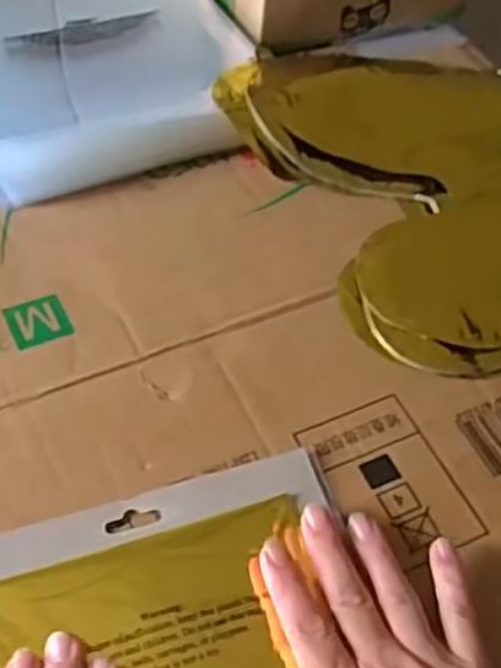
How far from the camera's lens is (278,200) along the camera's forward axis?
0.541 metres

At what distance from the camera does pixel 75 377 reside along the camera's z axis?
17.05 inches

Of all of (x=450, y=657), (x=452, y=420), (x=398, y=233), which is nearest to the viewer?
(x=450, y=657)

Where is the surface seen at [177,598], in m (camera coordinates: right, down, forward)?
(-0.034, 0.123, 0.360)

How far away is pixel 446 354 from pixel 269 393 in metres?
0.105

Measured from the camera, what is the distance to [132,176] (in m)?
0.547

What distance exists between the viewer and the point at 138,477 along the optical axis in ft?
1.325

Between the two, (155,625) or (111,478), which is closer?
(155,625)

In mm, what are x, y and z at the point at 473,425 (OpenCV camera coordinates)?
(122, 51, 448)

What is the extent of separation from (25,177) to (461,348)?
11.41 inches

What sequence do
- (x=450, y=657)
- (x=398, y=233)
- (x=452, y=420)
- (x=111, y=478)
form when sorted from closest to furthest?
1. (x=450, y=657)
2. (x=111, y=478)
3. (x=452, y=420)
4. (x=398, y=233)

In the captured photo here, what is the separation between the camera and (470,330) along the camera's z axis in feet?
1.576

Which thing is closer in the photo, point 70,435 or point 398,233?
point 70,435

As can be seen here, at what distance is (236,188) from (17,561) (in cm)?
28.8

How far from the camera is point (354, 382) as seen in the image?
454 millimetres

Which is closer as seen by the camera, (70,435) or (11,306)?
(70,435)

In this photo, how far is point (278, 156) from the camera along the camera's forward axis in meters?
0.541

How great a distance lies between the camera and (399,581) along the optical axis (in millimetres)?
364

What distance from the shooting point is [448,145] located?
57.9 centimetres

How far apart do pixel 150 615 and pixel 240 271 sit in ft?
0.720

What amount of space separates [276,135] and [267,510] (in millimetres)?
265

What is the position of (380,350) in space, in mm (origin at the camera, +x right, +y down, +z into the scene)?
(73, 10, 467)

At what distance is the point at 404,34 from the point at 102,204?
30.7 cm
